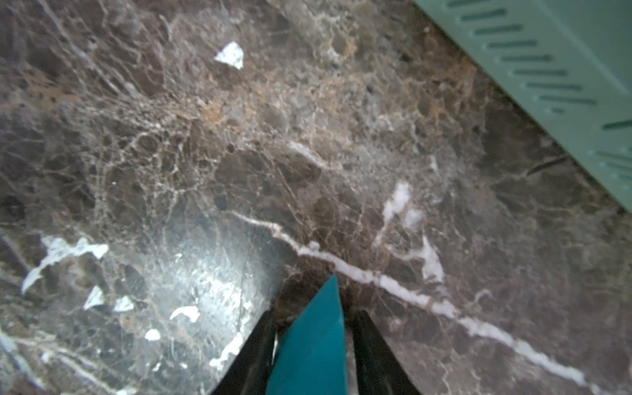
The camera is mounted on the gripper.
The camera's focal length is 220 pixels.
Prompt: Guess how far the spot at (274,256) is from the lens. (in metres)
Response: 0.097 m.

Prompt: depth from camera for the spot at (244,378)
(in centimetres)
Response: 6.2 cm.

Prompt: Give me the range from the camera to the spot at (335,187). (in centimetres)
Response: 9.3 cm.

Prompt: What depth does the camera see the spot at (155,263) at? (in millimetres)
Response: 97 mm.

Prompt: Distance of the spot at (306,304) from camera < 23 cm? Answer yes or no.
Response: Yes.

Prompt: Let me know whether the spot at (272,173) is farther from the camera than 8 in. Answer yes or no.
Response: No.

